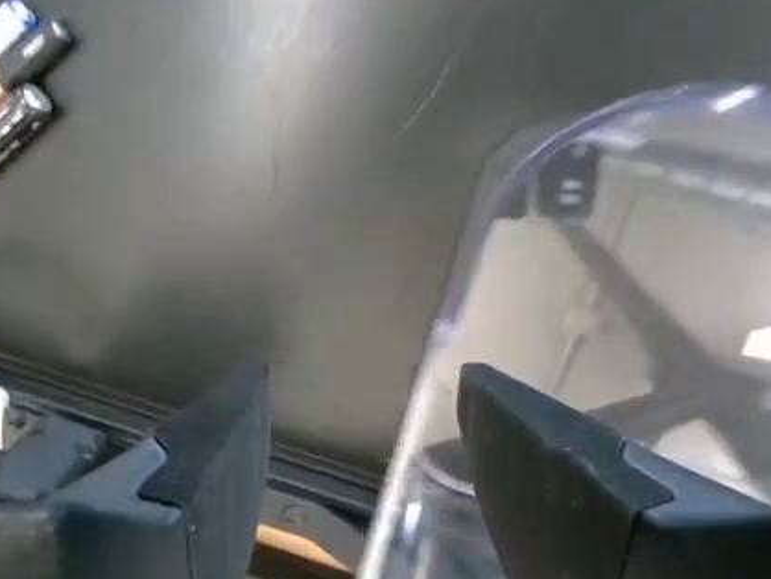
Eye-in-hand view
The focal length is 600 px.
Is the gripper going to be short of the white battery at pixel (15, 17) even after moving 80 millimeters in the direction it points? Yep.
Suppose you drive the end effector forward by 200 millimeters. Would you still come up short of the dark copper-tipped battery at pixel (23, 115)? Nope.
Give me the in-plane correction for aiming the gripper at the white battery at pixel (15, 17). Give it in millimeters. 113 millimeters to the left and 74 millimeters up to line up with the white battery at pixel (15, 17).
The gripper should point straight at the dark copper-tipped battery at pixel (23, 115). How far must it move in each in-plane direction (millimeters)? The offset is 116 millimeters to the left and 41 millimeters up.
